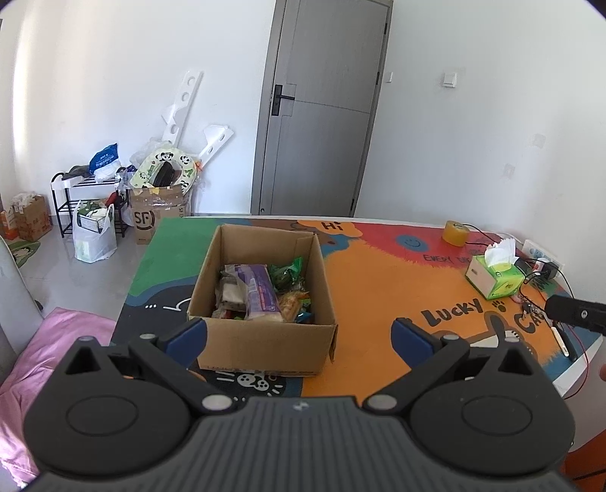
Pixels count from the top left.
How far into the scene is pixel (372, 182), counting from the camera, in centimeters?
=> 206.4 centimeters
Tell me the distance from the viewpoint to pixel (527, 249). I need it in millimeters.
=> 757 millimeters
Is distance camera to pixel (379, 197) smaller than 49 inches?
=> no
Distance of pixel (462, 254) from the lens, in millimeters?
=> 706 millimeters
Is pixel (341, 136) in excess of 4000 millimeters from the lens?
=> no
